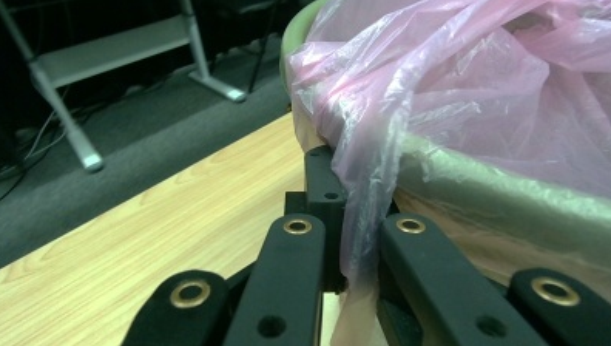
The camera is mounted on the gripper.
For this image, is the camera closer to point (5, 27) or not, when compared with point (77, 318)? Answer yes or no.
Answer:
no
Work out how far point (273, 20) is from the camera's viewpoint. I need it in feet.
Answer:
around 6 ft
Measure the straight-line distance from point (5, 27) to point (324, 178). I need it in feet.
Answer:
around 6 ft
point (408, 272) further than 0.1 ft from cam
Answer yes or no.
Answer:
yes
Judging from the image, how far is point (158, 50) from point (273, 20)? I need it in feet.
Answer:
around 2 ft
